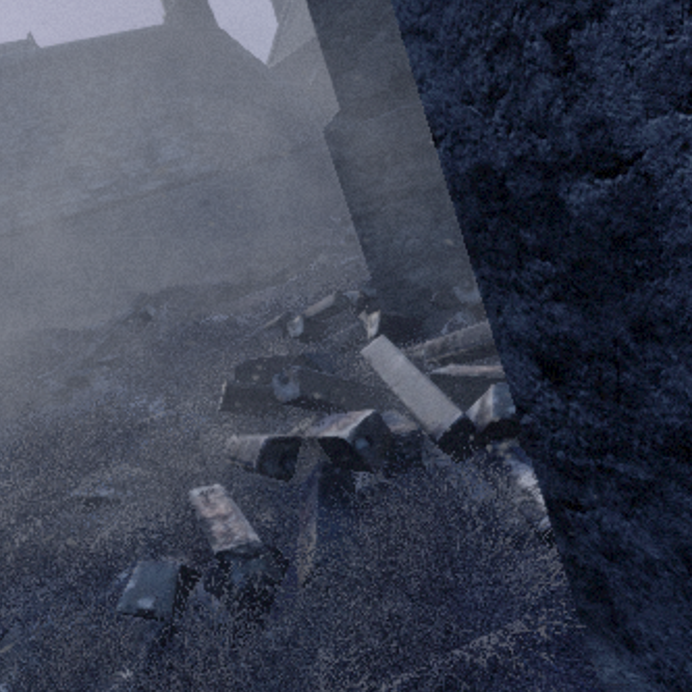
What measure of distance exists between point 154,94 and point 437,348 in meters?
18.7

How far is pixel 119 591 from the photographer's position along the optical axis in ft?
12.0

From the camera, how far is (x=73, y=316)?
13766mm

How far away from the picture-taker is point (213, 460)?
4563 mm

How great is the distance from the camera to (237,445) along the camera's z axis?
169 inches

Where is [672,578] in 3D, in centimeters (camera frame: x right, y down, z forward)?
(78, 54, 183)

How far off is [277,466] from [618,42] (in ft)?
9.63

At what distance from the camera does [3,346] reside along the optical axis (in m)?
12.2

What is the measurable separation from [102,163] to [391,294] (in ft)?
49.0

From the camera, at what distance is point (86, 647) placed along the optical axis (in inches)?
122

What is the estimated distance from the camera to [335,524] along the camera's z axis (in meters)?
3.42

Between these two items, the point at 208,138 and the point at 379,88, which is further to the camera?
the point at 208,138

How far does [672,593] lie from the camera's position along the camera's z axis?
1853 millimetres

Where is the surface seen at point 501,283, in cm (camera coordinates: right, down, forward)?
(42, -19, 188)

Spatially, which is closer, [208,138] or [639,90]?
[639,90]

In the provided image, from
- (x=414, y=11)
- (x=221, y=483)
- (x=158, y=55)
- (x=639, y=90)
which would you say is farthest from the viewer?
(x=158, y=55)

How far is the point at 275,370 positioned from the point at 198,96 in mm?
17652

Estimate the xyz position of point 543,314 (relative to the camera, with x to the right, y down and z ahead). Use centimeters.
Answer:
(51, -10, 180)

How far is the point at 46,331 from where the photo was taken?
39.1ft

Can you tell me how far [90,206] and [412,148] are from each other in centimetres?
1374

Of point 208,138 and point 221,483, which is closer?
point 221,483

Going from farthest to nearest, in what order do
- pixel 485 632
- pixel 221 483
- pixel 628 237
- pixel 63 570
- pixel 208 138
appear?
pixel 208 138 → pixel 221 483 → pixel 63 570 → pixel 485 632 → pixel 628 237

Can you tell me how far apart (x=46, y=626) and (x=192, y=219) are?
52.0 ft
